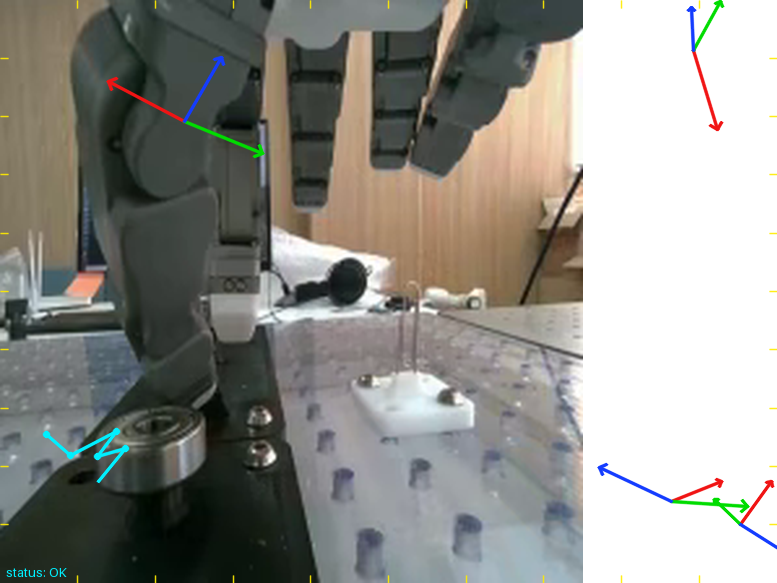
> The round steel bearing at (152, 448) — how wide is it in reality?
~0.9 inches
